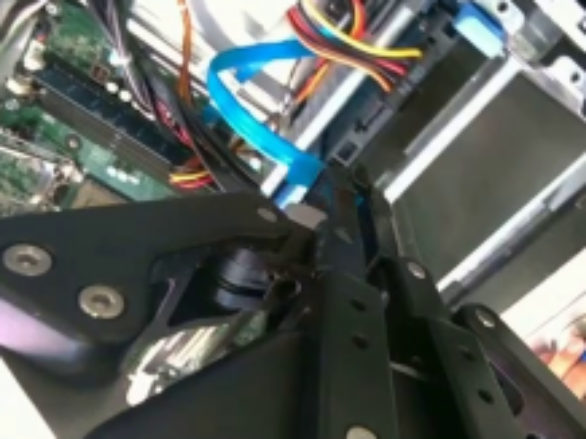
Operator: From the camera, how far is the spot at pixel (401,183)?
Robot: About 19.2 centimetres.
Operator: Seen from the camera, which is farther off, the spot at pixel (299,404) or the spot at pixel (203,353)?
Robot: The spot at pixel (203,353).
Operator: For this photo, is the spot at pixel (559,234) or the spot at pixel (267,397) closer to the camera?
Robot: The spot at pixel (267,397).
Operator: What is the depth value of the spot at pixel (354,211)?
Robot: About 13.5 centimetres.
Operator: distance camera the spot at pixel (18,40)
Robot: About 31.4 centimetres.
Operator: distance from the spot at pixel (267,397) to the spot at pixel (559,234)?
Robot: About 14.7 centimetres.
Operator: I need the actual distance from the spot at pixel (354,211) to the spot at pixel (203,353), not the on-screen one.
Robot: About 31.9 centimetres.
